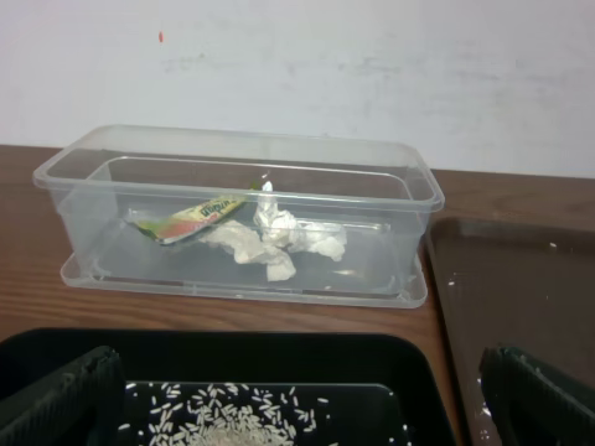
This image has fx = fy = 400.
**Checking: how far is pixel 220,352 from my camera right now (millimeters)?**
269 millimeters

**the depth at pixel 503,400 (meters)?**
0.087 meters

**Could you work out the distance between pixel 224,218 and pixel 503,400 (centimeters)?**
25.4 centimeters

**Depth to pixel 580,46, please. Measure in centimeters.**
52.7 centimeters

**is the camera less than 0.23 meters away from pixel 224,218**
no

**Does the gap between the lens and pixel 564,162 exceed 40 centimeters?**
yes

